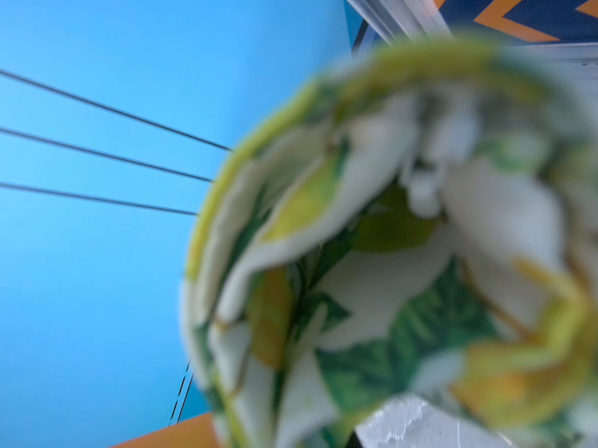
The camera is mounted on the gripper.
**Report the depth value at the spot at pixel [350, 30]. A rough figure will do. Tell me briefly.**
Maybe 28 cm.

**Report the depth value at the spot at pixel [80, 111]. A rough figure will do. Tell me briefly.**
Maybe 19 cm.

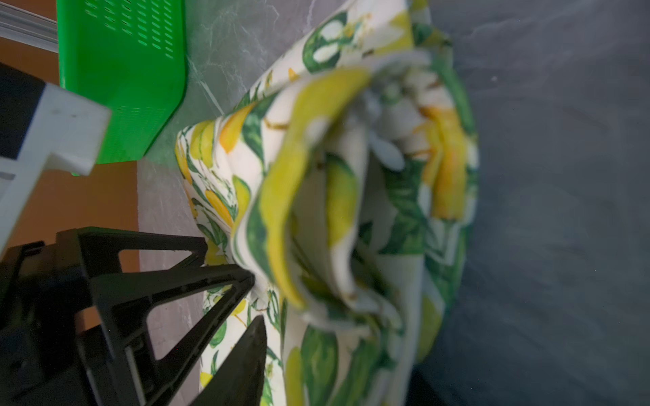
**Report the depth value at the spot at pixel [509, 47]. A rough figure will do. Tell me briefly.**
Maybe 7 cm.

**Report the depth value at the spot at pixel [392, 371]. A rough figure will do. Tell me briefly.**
Maybe 6 cm.

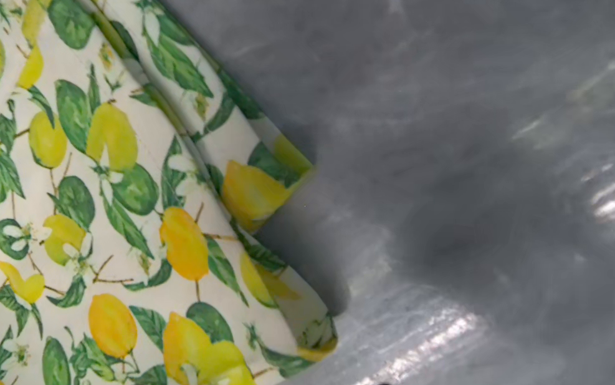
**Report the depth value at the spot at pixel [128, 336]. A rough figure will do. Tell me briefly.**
Maybe 15 cm.

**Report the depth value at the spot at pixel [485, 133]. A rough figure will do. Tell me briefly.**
Maybe 11 cm.

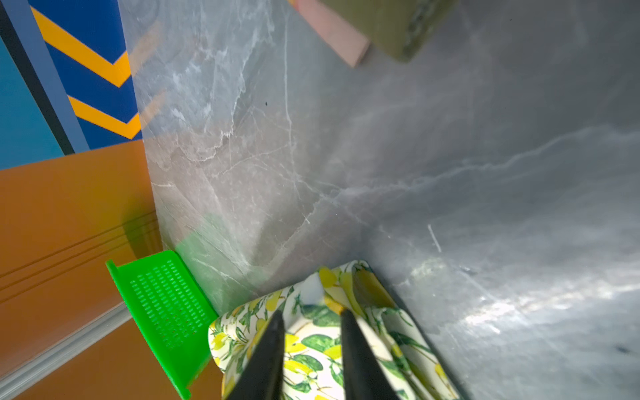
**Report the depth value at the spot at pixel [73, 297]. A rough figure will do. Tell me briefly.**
Maybe 51 cm.

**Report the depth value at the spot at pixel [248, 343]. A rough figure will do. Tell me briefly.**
Maybe 21 cm.

